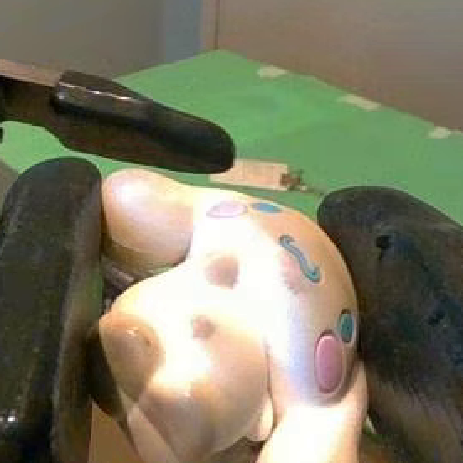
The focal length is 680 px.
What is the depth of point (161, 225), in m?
0.096
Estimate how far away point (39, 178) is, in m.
0.096
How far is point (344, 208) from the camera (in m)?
0.096
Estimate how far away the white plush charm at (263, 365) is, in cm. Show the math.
Physical span ≈ 3.4 cm
Endpoints: (102, 361), (364, 369)
Span in the image = sqrt((364 - 102)^2 + (369 - 361)^2) = 262 px
Depth = focal length * physical span / span in the image = 680 * 3.4 / 262 = 8.8 cm
